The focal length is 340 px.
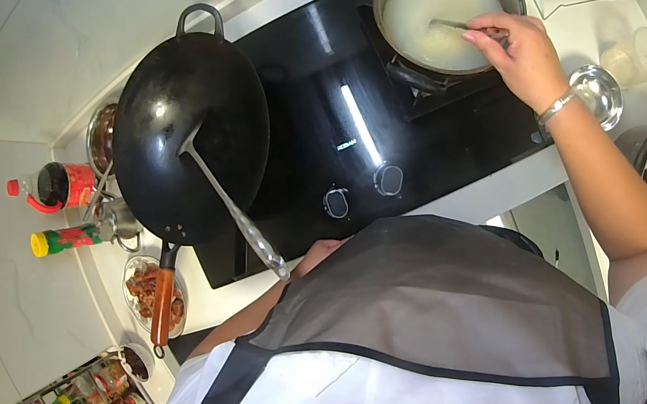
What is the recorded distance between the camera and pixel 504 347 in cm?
20.4

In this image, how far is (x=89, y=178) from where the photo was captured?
687mm

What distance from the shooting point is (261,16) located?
0.604 m

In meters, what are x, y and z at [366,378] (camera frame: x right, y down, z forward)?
(0.024, 0.122, 0.213)

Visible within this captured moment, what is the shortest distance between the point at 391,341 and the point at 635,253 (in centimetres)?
28.6

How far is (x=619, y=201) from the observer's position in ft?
0.840

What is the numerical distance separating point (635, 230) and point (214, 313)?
73.5cm

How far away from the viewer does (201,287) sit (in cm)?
69.0

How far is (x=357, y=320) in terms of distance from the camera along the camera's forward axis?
243mm

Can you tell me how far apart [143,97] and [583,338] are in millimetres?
701

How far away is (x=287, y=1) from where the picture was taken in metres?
0.584

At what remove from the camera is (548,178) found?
0.476 meters

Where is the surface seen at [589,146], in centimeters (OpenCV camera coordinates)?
(26.8, -5.2, 26.9)

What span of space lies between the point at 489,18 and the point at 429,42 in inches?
6.29

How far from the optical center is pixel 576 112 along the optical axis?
0.273m

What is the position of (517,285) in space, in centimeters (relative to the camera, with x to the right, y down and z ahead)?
(15.9, 7.5, 24.9)
